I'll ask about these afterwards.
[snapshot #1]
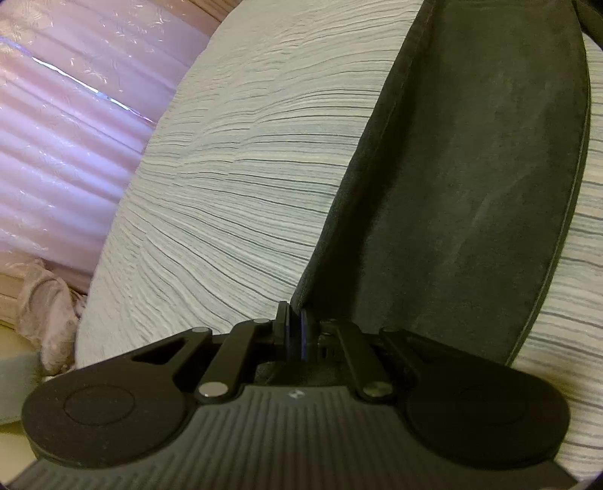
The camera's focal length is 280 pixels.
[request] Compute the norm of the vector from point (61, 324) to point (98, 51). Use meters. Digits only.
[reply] 1.57
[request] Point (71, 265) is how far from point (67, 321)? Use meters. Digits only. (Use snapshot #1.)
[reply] 0.50
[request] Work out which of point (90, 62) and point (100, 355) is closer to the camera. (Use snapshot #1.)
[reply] point (100, 355)
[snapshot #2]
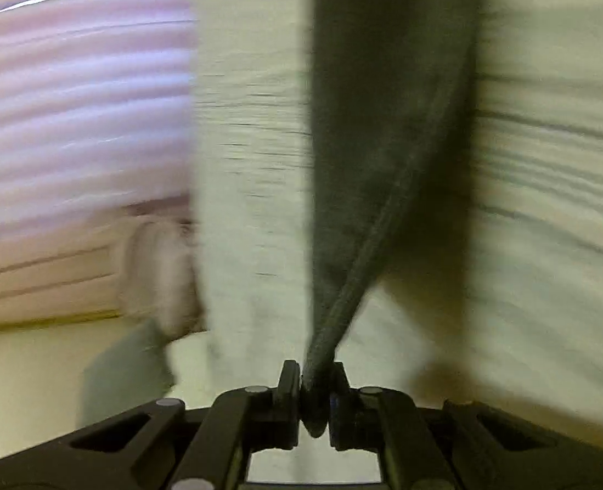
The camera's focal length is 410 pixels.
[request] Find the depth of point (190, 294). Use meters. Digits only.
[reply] 1.34
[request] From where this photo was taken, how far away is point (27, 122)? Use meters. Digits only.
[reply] 1.46
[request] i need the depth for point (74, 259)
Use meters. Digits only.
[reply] 1.72
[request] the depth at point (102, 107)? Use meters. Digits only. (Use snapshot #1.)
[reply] 1.24
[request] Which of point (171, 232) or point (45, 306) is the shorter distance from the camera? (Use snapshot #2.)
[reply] point (171, 232)
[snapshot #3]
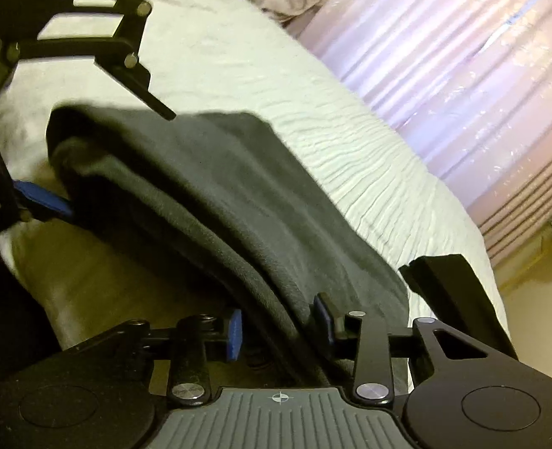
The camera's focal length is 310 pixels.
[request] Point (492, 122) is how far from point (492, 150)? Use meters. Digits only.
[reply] 0.19
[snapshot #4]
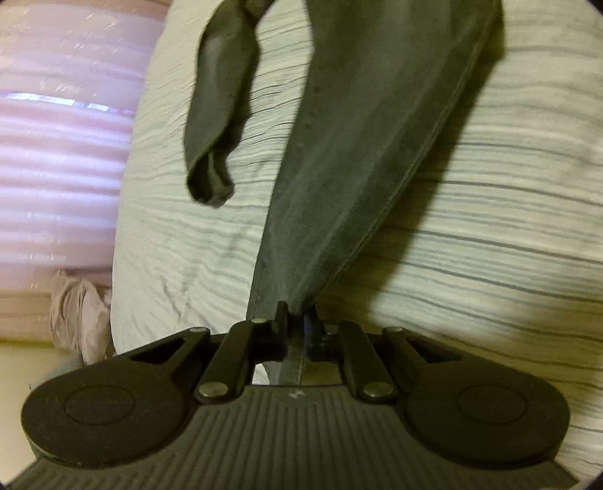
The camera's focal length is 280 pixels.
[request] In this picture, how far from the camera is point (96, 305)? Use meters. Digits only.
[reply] 1.13
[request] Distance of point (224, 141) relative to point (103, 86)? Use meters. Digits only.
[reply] 1.71
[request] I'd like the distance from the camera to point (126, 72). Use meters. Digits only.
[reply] 1.34
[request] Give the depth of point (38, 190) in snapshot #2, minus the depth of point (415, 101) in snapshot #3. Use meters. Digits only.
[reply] -0.29
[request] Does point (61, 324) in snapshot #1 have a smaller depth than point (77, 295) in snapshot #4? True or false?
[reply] true
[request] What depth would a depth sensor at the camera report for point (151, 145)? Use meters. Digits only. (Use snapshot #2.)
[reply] 1.67
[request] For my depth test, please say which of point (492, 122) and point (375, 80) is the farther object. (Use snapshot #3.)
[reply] point (375, 80)
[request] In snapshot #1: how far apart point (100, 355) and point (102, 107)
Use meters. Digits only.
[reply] 1.44
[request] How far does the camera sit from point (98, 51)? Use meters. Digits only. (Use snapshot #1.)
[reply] 1.08
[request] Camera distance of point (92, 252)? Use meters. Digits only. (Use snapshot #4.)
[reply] 1.41
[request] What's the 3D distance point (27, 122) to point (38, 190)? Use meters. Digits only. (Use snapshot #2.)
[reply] 0.32
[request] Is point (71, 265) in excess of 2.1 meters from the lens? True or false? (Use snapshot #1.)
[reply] false
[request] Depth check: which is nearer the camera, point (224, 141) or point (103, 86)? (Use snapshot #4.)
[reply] point (224, 141)
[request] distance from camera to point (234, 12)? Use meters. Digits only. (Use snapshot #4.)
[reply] 0.33
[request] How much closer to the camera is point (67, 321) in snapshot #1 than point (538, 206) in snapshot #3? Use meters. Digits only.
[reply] 0.66
